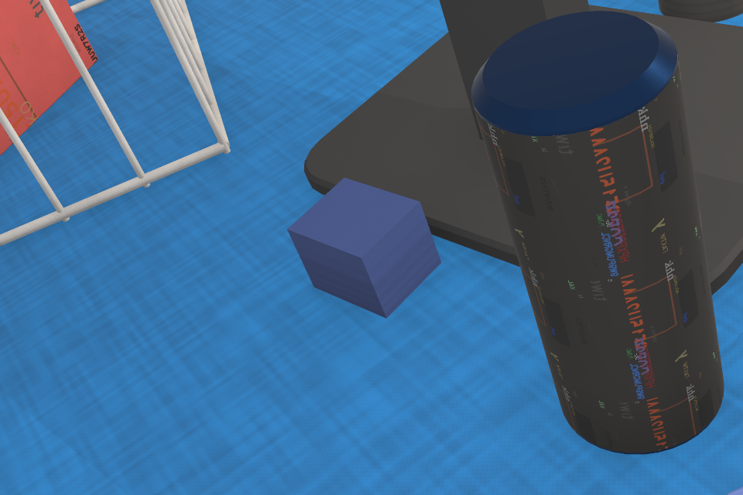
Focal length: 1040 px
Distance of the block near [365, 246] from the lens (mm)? The block near [365, 246] has a depth from the camera of 399 mm.
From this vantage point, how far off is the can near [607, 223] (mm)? As far as I can tell, the can near [607, 223] is 266 mm from the camera.
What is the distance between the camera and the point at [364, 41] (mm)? Along the camera's viewing axis, the point at [364, 41] is 598 mm out.
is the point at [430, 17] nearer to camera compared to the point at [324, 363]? no
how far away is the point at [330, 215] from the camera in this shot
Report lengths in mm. The point at [330, 215] has a depth from the camera of 421 mm.
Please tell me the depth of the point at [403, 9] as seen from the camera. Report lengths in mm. The range from the camera to the point at [403, 9] is 613 mm.
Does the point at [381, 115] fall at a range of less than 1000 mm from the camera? yes
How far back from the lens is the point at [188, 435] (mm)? The z-distance from the camera to the point at [188, 435] is 399 mm.
